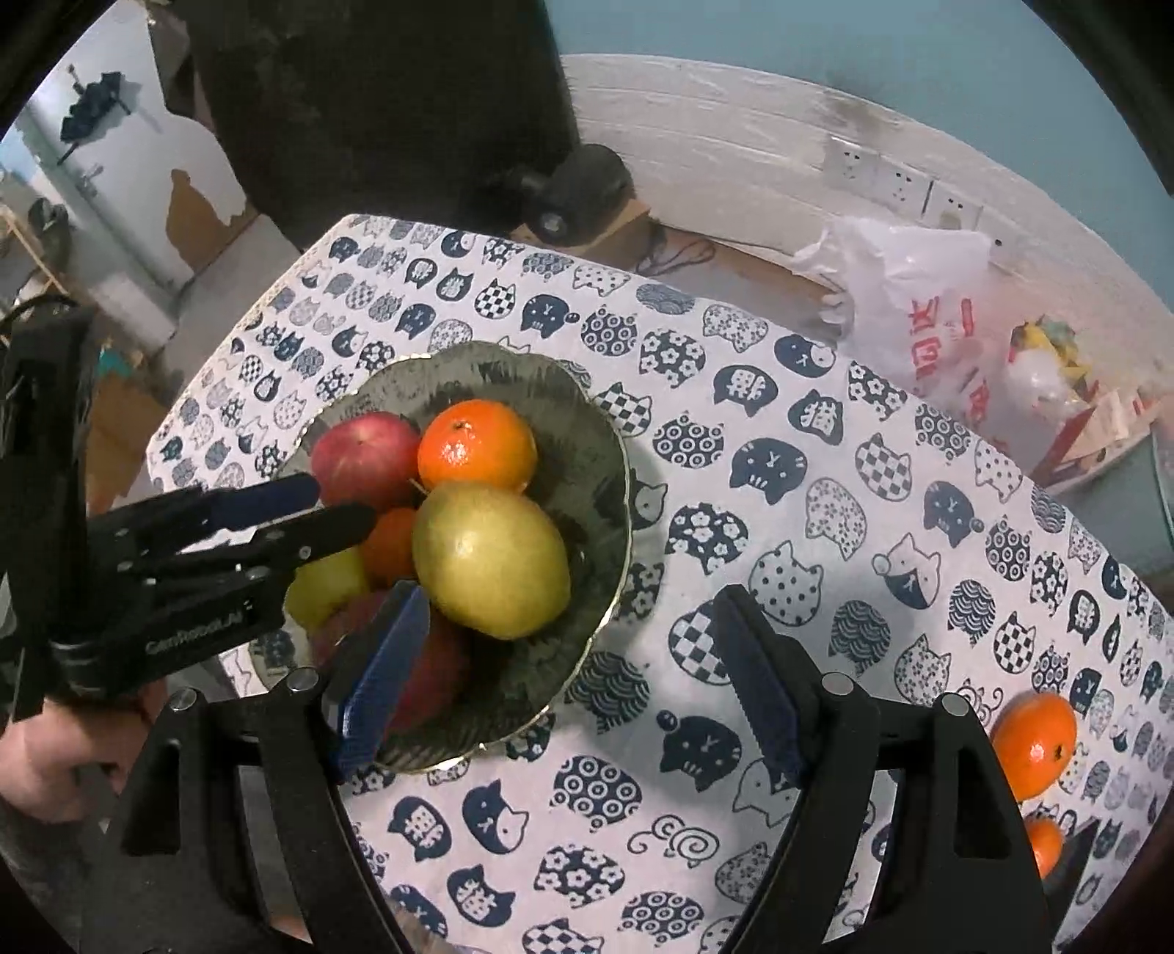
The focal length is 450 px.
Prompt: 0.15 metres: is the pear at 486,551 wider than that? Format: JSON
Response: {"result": false}

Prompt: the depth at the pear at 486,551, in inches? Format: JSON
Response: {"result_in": 7}

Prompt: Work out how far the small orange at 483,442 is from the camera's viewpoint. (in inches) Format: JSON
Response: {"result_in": 9}

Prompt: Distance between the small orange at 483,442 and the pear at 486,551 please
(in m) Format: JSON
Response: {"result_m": 0.07}

